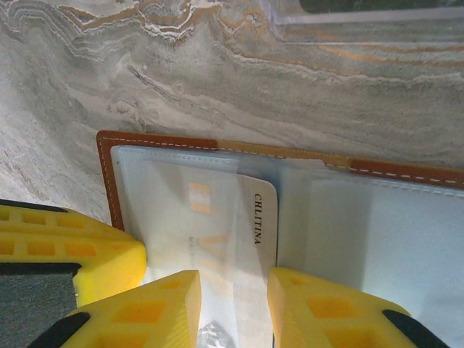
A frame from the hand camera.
In the left-right direction, the pale printed credit card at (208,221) is displaced from the claw by 0.01 m to the left.
To aim directly at the pale printed credit card, the end effector must shift, in its own camera frame, up.
